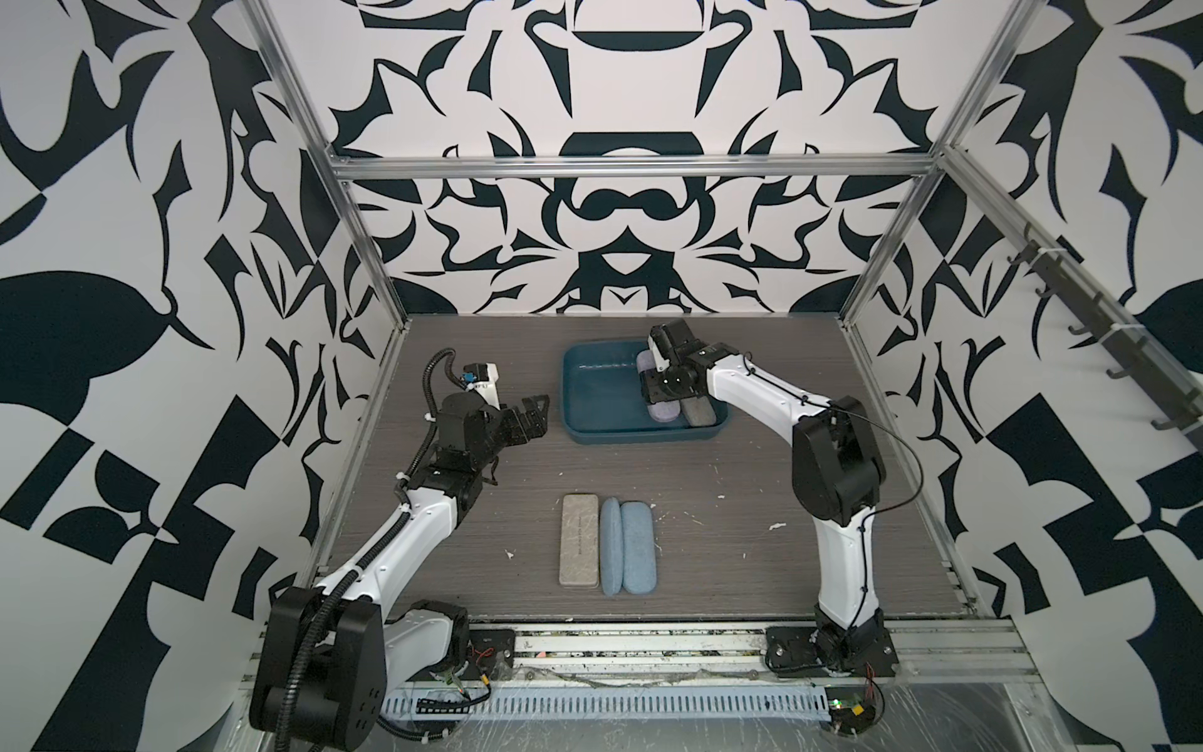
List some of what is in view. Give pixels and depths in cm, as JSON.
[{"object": "beige flat glasses case", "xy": [579, 540], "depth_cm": 83.9}, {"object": "purple glasses case", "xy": [661, 412], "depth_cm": 95.0}, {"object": "grey glasses case", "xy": [698, 411], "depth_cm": 101.4}, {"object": "aluminium cage frame", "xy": [716, 161], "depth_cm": 97.3}, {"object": "teal plastic storage box", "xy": [603, 401], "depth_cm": 104.2}]
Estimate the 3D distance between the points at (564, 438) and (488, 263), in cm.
46.9
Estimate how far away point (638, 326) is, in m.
1.247
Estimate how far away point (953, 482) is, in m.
0.921
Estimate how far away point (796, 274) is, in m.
1.181
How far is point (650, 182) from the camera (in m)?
0.992
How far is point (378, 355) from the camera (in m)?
1.180
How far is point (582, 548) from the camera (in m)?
0.833
